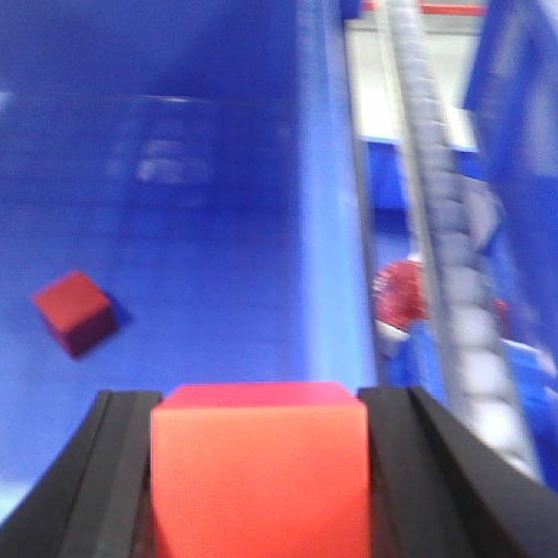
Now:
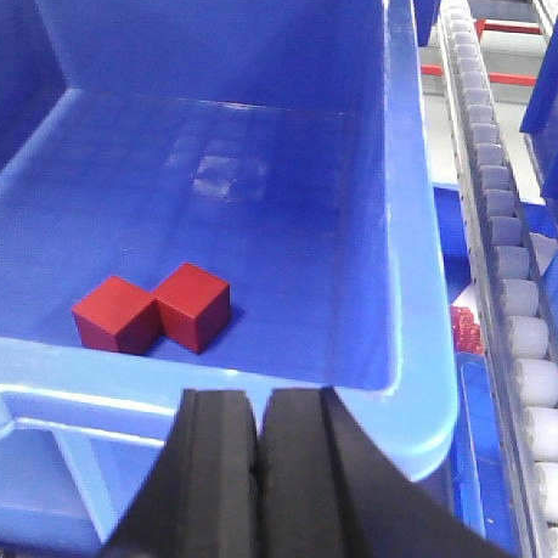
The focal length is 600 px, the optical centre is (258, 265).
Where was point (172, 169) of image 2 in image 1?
[113, 177]
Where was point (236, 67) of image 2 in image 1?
[170, 61]
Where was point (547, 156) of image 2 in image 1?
[484, 134]
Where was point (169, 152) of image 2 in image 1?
[109, 158]
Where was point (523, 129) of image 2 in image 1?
[464, 106]
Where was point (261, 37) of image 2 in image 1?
[193, 29]
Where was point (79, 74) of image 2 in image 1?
[4, 76]
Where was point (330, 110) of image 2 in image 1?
[269, 97]
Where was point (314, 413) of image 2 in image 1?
on the gripper
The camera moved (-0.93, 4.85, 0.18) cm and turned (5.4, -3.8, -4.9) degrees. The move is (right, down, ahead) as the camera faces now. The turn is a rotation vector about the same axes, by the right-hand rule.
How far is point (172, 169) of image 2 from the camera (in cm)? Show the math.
In image 1: (113, 177)
Lens distortion: small
Without the rotation = (113, 177) rotated by (-5.4, 3.8, 4.9) degrees = (161, 225)
Parallax in y = 225 − 169 = 56 px
Pixels from centre = 225 − 265 = -40 px
Depth = (focal length × move down − pixels from centre × move ahead) / parallax = (600 × 4.85 − (-40) × 0.18) / 56 = (2910 − (-7.2)) / 56 = 2917.2 / 56 = 52.1 cm
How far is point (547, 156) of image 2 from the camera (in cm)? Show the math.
In image 1: (484, 134)
Lens distortion: small
Without the rotation = (484, 134) rotated by (-5.4, 3.8, 4.9) degrees = (535, 211)
Parallax in y = 211 − 156 = 55 px
Pixels from centre = 211 − 265 = -54 px
Depth = (focal length × move down − pixels from centre × move ahead) / parallax = (600 × 4.85 − (-54) × 0.18) / 55 = (2910 − (-9.72)) / 55 = 2919.72 / 55 = 53.1 cm
